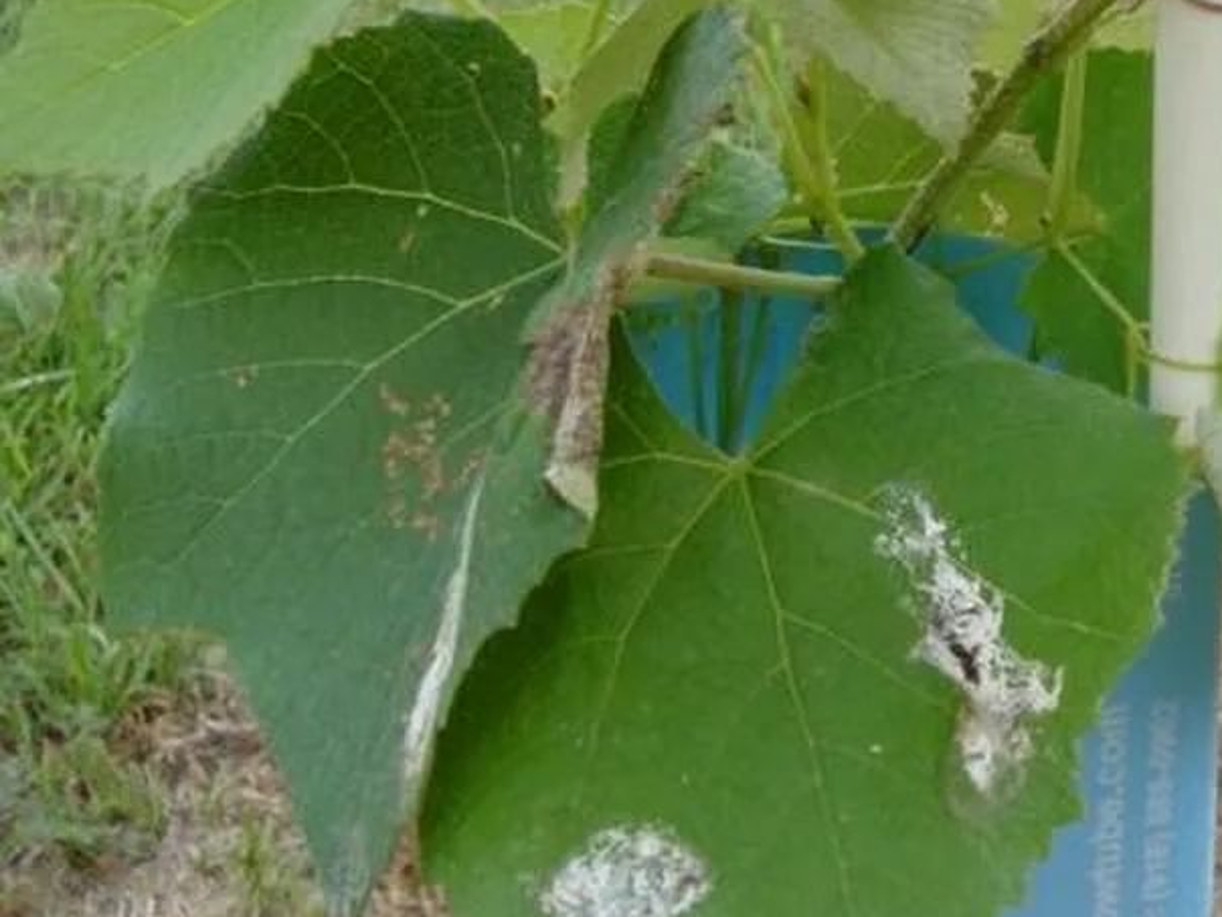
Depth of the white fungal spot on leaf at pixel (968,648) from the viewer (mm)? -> 609 mm
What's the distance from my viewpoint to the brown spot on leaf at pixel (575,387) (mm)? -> 599 mm
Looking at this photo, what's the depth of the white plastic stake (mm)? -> 625 mm
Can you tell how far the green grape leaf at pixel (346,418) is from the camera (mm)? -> 633 mm
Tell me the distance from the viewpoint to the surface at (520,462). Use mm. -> 602 mm
